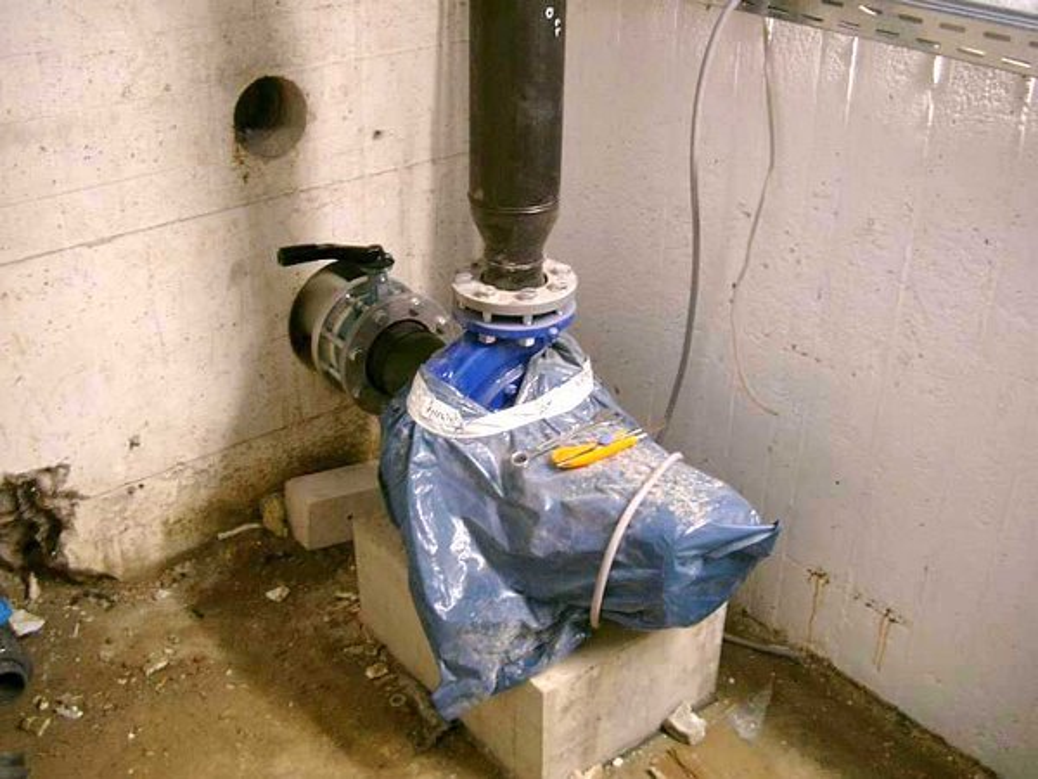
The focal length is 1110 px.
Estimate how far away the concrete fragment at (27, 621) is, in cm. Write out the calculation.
Edges: (10, 622), (45, 622)
Actual span ~ 7.6 cm
Apparent span = 45 - 10 = 35 px
Distance from the camera = focal length * actual span / apparent span = 1110 * 7.6 / 35 = 241.0 cm
